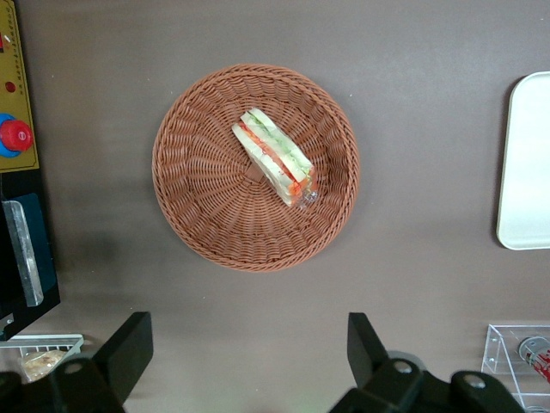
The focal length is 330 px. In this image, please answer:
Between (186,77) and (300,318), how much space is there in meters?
0.436

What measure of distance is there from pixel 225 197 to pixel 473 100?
39.6cm

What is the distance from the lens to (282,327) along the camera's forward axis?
1.948 ft

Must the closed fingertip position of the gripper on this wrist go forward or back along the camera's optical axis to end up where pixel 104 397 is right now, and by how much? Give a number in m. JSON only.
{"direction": "back", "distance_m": 0.078}

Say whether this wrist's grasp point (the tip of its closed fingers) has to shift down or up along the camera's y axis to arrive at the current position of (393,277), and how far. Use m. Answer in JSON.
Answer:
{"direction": "down", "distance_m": 0.059}

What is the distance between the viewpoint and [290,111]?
0.484 m

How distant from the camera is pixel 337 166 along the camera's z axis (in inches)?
19.06

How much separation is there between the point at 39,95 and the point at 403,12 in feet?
1.803

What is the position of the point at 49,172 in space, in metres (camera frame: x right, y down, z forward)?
(-0.369, -0.062, 0.536)

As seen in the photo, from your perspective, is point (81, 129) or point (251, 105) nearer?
point (251, 105)

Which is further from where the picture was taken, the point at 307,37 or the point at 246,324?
the point at 246,324

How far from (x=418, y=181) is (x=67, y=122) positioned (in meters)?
0.553

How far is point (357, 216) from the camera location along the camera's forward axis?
0.535m

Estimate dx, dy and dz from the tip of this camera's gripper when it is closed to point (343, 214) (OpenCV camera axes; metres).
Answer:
(0.106, -0.047, 0.312)

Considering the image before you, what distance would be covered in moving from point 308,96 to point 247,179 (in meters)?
0.151

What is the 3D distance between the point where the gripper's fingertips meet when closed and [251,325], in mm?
459

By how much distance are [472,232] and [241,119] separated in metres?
0.406

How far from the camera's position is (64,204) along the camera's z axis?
0.549 meters

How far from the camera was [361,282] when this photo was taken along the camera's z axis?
565 mm

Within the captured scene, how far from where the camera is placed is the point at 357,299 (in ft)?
1.882

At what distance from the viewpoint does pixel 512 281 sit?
1.816ft

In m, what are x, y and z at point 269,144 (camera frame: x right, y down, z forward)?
(-0.010, -0.086, 0.429)

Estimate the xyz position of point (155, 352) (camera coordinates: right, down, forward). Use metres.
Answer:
(-0.226, 0.263, 0.617)

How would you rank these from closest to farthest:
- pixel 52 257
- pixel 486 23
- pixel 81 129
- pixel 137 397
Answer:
1. pixel 486 23
2. pixel 81 129
3. pixel 52 257
4. pixel 137 397

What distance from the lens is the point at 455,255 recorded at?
54.6cm

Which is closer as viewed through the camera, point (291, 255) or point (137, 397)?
point (291, 255)

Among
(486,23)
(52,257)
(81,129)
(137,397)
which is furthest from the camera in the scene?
(137,397)
